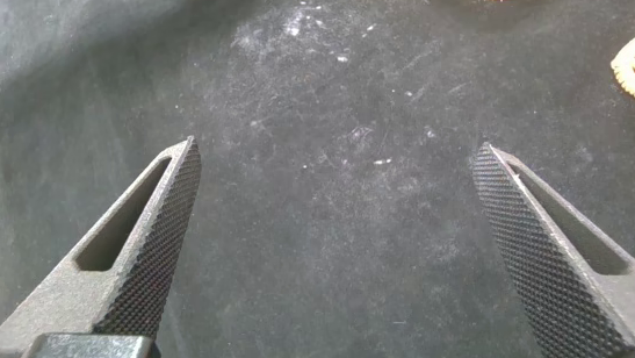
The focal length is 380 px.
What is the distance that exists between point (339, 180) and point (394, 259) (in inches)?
2.53

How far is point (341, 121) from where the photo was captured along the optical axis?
0.908ft

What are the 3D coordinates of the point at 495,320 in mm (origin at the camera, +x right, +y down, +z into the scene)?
(93, 74, 200)

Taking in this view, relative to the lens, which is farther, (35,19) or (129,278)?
(35,19)

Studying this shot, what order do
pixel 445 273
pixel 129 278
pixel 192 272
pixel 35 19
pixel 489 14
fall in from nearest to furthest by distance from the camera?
pixel 129 278 → pixel 445 273 → pixel 192 272 → pixel 489 14 → pixel 35 19

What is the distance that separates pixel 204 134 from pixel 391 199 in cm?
16.1

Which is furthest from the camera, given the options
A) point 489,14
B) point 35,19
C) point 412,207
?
point 35,19

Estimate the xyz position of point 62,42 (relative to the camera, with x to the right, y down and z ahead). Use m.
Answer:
(-0.293, -0.156, 0.419)

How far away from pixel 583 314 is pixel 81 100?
0.421 metres

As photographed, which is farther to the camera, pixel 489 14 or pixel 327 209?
pixel 489 14

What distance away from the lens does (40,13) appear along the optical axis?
0.460 metres

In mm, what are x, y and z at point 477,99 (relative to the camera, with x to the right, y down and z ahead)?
(108, -54, 255)

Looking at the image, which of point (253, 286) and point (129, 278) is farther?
point (253, 286)

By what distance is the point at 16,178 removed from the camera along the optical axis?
344 millimetres

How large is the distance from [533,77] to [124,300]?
10.57 inches

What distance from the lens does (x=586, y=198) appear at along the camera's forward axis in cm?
21.2

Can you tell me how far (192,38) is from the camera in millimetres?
361

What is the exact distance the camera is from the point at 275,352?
22.2cm

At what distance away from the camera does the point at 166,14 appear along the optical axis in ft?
1.275

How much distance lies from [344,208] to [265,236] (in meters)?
0.057

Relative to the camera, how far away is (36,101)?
0.385m

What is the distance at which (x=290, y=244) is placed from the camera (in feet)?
0.813

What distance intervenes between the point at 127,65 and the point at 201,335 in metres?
0.277
